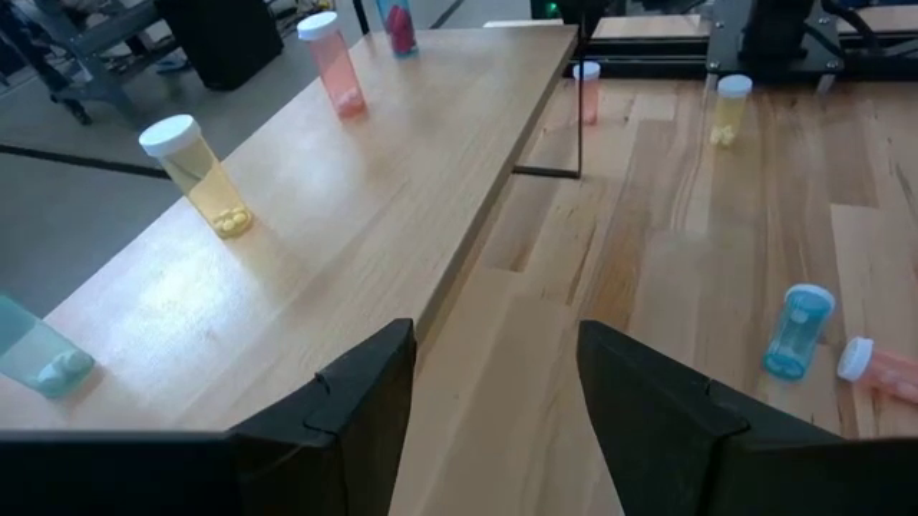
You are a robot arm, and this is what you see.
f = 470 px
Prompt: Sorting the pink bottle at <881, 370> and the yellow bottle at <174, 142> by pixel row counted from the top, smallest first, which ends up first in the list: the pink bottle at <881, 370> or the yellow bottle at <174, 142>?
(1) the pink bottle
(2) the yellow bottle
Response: 2

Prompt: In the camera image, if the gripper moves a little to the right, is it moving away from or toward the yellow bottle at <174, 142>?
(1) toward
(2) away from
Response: 2

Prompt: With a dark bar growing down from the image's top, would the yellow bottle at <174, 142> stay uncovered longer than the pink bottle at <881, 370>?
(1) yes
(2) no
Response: 2

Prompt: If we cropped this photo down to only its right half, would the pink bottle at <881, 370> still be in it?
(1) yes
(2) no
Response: 1

